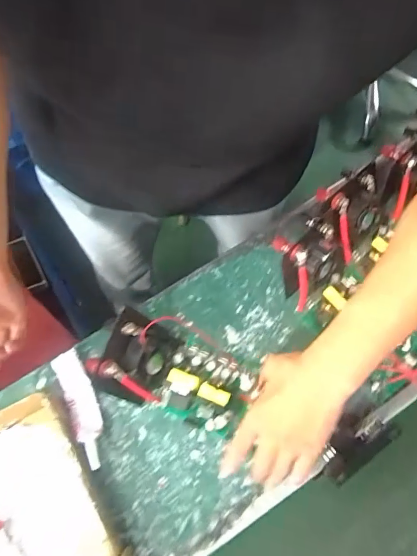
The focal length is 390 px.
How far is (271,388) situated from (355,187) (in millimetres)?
288

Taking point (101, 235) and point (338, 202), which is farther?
point (101, 235)

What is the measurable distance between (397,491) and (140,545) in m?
0.302

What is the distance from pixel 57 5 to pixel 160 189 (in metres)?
0.223

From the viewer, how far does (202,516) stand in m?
0.441

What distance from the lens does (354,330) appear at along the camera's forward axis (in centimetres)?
32.7

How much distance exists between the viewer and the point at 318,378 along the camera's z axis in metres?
0.345

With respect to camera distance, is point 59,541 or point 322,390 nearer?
point 322,390

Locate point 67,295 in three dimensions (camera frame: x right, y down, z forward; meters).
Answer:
(-0.369, 0.047, 1.031)

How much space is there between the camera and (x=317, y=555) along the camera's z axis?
18.30 inches

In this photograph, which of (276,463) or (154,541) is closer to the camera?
(276,463)

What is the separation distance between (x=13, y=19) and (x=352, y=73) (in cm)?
20.8

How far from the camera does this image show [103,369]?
0.424 m

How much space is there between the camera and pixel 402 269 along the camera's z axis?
30.0cm

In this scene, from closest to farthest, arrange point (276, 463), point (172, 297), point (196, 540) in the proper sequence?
point (276, 463) → point (196, 540) → point (172, 297)

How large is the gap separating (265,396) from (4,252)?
0.985ft

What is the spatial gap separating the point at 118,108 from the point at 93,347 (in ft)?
0.999

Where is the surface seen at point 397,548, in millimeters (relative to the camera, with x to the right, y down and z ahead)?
(210, 300, 437)

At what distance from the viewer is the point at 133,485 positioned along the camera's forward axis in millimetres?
454

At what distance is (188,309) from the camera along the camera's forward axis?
20.82 inches

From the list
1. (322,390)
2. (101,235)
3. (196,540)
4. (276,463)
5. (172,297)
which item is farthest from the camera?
(101,235)

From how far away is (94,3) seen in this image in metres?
0.233

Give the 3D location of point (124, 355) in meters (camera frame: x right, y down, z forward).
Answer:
(-0.095, 0.087, 0.446)
